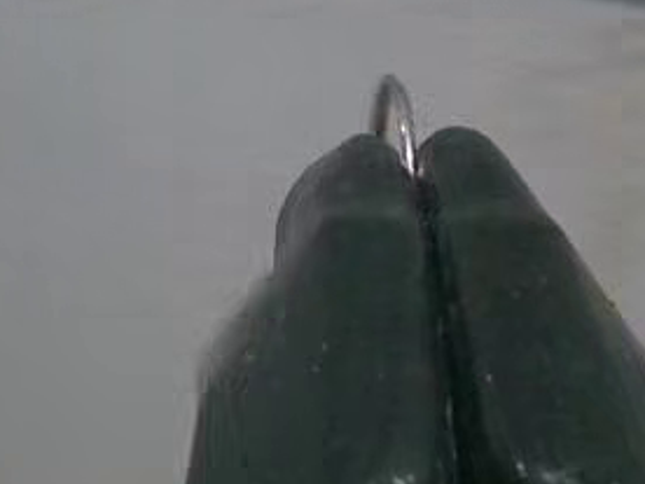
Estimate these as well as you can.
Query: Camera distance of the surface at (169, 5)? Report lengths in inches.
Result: 12.9 inches.
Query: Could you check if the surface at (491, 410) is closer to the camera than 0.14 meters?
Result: Yes.
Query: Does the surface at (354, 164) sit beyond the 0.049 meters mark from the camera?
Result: Yes.
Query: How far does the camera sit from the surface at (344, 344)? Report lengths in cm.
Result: 6.5 centimeters.
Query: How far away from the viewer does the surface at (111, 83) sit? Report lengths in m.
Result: 0.362 meters.
